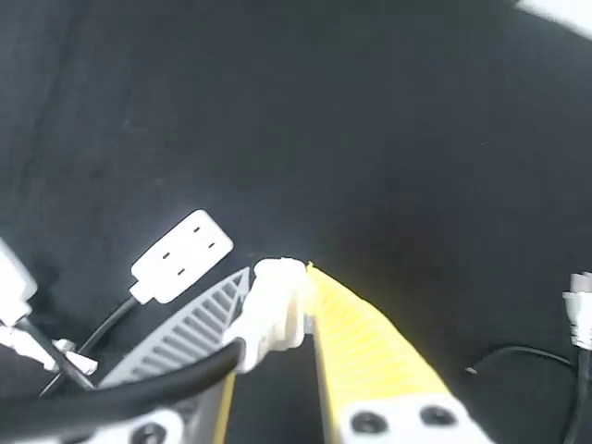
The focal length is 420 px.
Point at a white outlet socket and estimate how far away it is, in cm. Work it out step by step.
Location: (182, 255)
Edge pixels: (135, 298), (217, 225)
Apparent size = √((217 − 135)² + (298 − 225)²) = 110 px
Physical size ≈ 6.1 cm
Depth = focal length × physical size ÷ apparent size = 420 × 6.1 ÷ 110 = 23.3 cm
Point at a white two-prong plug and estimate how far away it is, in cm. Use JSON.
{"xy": [275, 306], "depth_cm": 11.1}
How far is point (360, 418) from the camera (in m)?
0.074
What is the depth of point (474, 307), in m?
0.288
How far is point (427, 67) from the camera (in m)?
0.315
